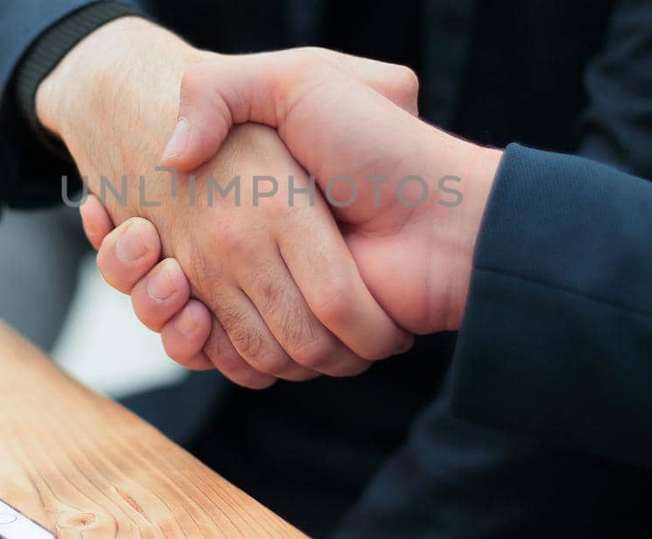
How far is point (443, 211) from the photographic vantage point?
0.63 meters

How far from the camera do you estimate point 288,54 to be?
662 millimetres

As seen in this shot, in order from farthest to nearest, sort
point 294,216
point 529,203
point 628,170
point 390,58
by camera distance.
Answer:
point 390,58 → point 628,170 → point 294,216 → point 529,203

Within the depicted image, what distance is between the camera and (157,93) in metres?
0.72

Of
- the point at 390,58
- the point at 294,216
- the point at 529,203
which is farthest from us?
the point at 390,58

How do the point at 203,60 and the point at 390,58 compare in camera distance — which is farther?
the point at 390,58

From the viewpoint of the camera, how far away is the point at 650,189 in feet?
1.90

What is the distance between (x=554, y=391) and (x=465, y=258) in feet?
0.31

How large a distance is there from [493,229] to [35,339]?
0.91 m

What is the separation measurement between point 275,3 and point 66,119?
1.08 ft

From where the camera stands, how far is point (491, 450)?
0.85m

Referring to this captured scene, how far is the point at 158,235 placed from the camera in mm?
733

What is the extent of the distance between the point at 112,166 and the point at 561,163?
29 cm

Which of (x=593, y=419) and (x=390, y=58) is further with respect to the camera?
(x=390, y=58)

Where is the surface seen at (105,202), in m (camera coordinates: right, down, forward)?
(-0.13, -0.04, 0.78)

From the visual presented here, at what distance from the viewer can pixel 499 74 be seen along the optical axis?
0.96m

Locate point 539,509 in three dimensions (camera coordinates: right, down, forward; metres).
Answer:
(0.14, 0.15, 0.86)

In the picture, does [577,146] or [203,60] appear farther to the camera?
[577,146]

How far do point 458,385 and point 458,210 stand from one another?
0.32ft

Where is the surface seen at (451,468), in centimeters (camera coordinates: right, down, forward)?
(8, 13, 86)

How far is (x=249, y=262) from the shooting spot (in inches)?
27.0

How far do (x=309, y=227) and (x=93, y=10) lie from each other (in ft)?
0.80

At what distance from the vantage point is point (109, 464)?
59 centimetres
